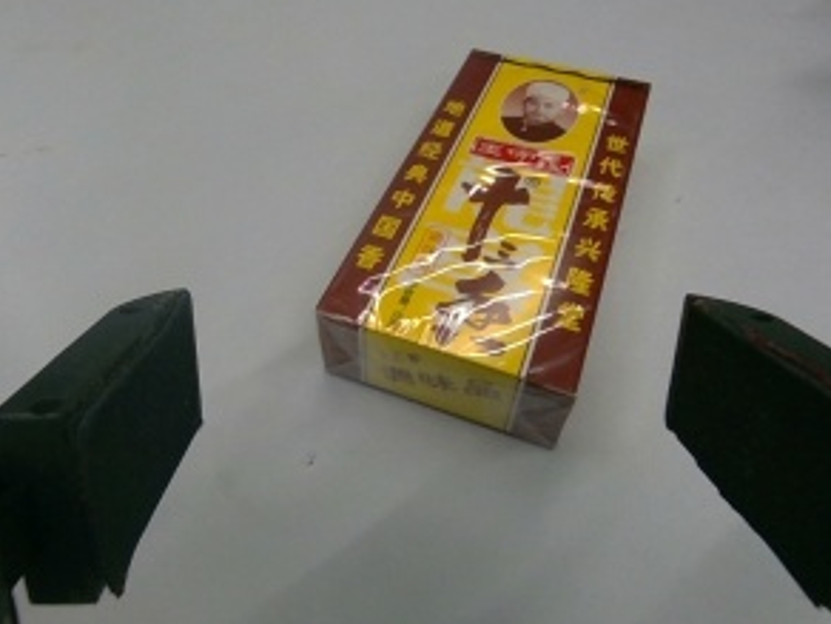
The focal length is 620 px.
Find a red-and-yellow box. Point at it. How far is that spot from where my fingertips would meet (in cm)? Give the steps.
Where the fingertips would meet: at (429, 326), depth ~ 11.2 cm
Red-and-yellow box: at (459, 303), depth ~ 13.6 cm
Forward = object depth - fingertip depth = 13.6 - 11.2 = 2.4 cm
Right of the fingertips ~ 0.9 cm
Down from the fingertips ~ -0.4 cm
Distance = sqrt(forward**2 + right**2 + down**2) = sqrt(2.4**2 + 0.9**2 + (-0.4)**2) = 2.6 cm
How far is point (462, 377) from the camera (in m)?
0.132
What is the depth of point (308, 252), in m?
0.179
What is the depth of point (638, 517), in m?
0.129
